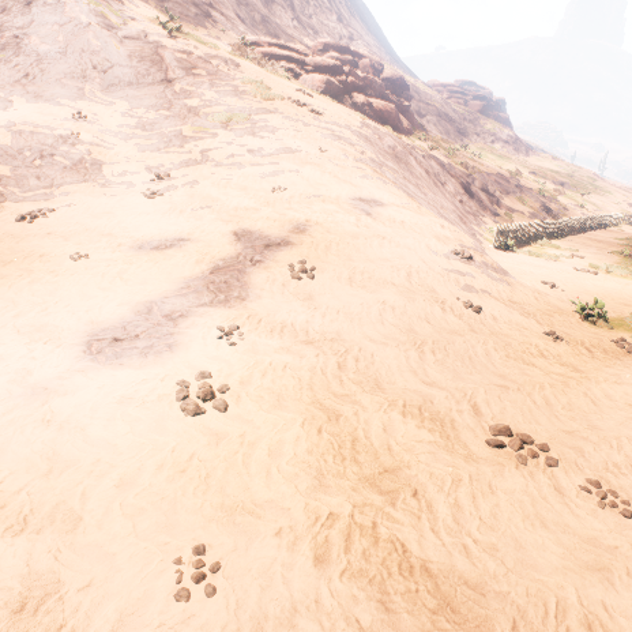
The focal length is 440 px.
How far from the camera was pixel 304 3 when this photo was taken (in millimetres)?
58343

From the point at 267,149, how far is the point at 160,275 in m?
7.81

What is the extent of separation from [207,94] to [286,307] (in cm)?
1316

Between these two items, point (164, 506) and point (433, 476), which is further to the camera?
point (433, 476)

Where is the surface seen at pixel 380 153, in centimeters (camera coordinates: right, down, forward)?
(274, -662, 1814)

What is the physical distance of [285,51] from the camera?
94.0ft

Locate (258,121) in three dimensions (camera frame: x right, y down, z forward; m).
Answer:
(-1.95, -6.84, 16.31)

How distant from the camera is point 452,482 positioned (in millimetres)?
4326

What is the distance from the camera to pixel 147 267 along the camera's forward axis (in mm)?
9024

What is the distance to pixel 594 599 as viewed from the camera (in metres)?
3.20

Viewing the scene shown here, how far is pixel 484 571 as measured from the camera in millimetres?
3387

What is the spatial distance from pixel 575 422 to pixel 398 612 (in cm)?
410

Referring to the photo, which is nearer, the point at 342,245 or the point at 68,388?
the point at 68,388

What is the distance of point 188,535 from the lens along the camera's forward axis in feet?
11.9

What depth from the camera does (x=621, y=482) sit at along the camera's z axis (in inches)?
182

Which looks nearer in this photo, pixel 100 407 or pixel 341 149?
pixel 100 407

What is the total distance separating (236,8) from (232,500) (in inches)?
1657

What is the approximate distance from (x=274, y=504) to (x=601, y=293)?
13.0 m

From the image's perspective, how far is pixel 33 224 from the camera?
11.3m

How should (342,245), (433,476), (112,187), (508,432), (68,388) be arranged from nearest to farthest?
(433,476) → (508,432) → (68,388) → (342,245) → (112,187)

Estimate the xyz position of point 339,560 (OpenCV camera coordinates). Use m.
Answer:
(0.20, 2.00, 3.44)

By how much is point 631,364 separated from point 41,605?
948cm

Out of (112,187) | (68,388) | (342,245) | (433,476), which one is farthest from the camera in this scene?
(112,187)
